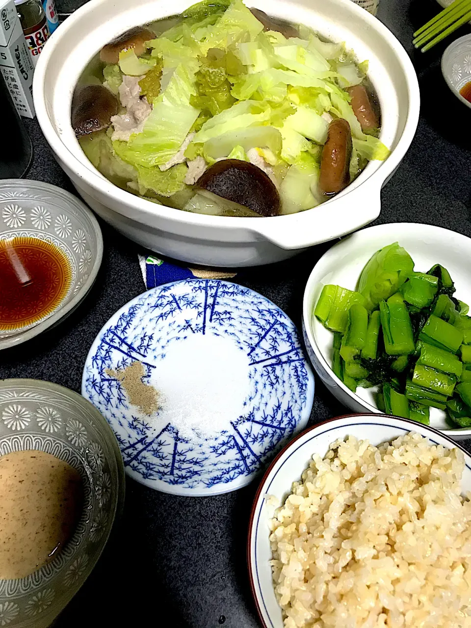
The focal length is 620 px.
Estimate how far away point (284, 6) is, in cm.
51.2
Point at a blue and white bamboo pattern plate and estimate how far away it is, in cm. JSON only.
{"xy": [155, 350], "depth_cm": 47.0}
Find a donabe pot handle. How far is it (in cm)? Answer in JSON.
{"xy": [324, 219], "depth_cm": 39.3}
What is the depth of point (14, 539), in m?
0.405
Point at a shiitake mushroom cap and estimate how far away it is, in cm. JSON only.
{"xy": [242, 185], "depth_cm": 41.0}
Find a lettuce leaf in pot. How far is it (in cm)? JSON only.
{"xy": [163, 123], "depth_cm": 44.3}
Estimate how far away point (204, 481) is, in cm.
41.9
